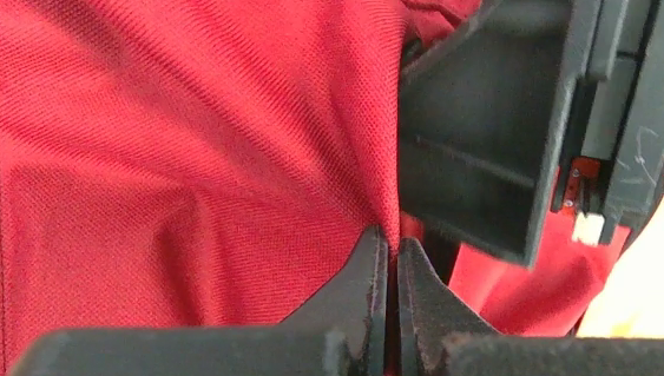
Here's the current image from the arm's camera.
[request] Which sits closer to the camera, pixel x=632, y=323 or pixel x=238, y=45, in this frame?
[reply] pixel x=238, y=45
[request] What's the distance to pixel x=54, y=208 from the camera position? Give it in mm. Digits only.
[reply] 156
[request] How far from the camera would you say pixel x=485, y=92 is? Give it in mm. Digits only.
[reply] 127
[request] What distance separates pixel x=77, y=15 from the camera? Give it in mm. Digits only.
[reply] 142
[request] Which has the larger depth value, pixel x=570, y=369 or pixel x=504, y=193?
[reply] pixel x=504, y=193
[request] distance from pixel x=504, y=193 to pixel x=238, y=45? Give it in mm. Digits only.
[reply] 81
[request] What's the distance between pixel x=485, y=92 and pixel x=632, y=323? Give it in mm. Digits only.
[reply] 455
